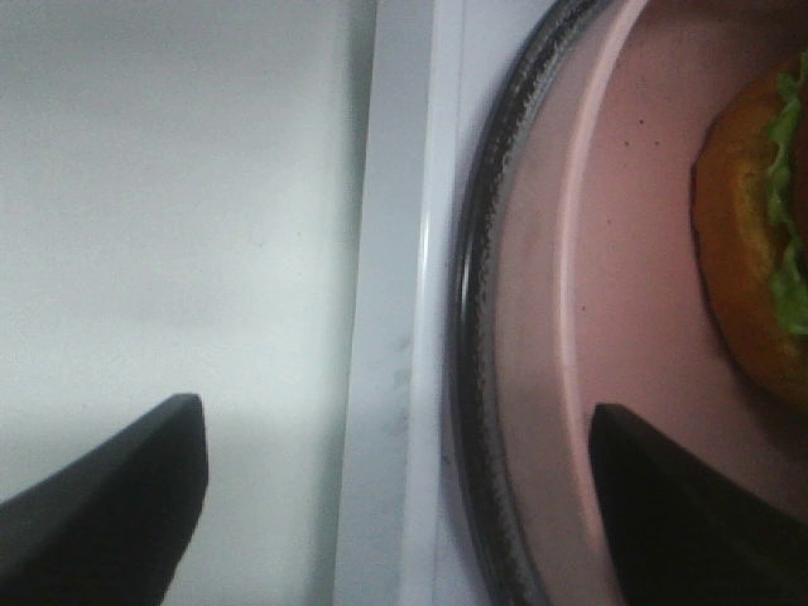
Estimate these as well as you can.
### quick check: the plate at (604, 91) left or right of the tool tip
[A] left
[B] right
B

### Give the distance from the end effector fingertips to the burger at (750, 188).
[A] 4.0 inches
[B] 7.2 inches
A

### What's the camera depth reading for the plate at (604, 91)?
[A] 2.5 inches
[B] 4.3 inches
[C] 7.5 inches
B

